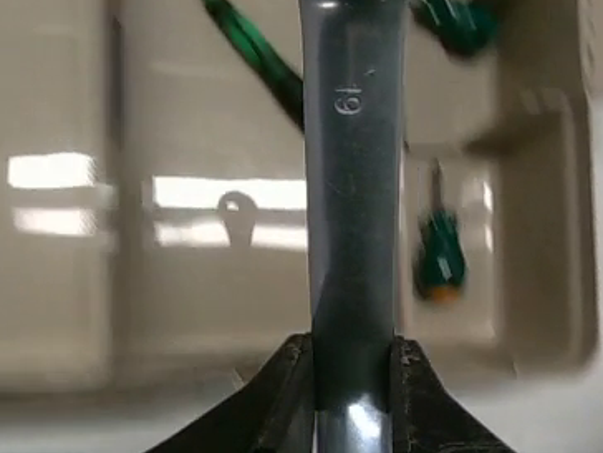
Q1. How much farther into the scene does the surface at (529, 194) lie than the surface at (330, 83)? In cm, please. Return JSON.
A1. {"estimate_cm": 31.3}

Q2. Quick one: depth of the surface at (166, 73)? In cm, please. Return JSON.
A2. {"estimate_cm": 33.4}

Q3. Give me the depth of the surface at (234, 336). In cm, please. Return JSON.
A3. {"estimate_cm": 31.4}

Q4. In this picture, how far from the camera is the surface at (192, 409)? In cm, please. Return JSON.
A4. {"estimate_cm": 43.2}

